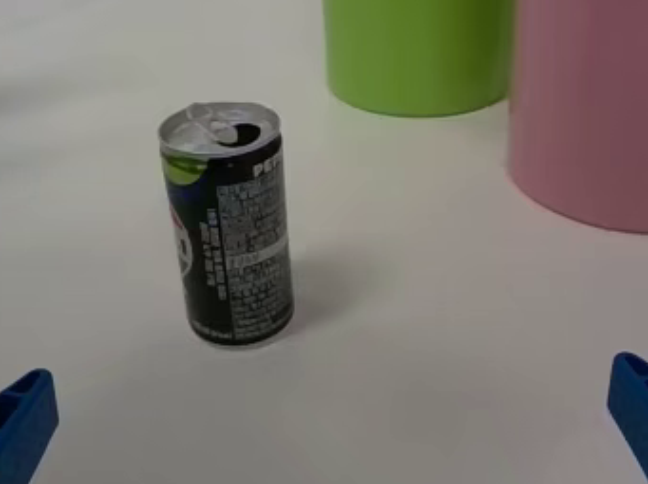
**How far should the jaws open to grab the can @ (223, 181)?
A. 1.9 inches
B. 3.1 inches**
A.

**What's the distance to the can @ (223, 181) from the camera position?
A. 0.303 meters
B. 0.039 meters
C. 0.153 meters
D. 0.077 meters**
A.

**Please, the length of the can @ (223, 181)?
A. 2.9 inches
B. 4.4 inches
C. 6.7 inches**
B.

